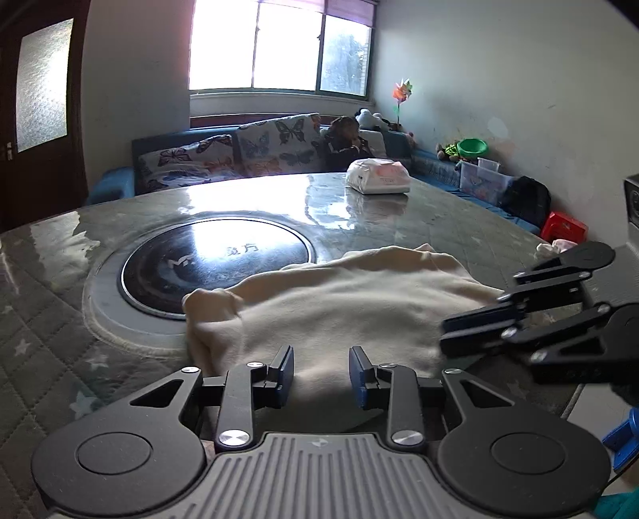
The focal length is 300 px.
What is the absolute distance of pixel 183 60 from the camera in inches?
55.57

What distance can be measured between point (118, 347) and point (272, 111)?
9.319 ft

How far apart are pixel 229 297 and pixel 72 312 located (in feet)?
0.592

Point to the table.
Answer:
[48,288]

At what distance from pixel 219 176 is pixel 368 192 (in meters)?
1.325

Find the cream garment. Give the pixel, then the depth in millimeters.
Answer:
(340, 311), 223 millimeters

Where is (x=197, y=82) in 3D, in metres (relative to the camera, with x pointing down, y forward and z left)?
(-1.799, 2.078, 1.120)

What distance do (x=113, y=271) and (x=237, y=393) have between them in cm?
30.8

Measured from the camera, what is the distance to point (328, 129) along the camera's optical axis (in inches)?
78.48

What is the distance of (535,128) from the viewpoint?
5.086 ft

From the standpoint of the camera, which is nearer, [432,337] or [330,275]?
[432,337]

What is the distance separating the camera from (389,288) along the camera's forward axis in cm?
25.7

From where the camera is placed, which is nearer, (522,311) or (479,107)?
(522,311)

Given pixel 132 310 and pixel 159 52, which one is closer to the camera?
pixel 132 310

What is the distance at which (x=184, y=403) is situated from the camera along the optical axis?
0.240 feet

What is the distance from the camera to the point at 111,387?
163 mm

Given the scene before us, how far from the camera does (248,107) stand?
2.342 m

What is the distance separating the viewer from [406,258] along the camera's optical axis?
306 millimetres

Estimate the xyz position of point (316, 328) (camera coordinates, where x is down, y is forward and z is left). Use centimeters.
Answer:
(3.4, 20.9, 0.3)
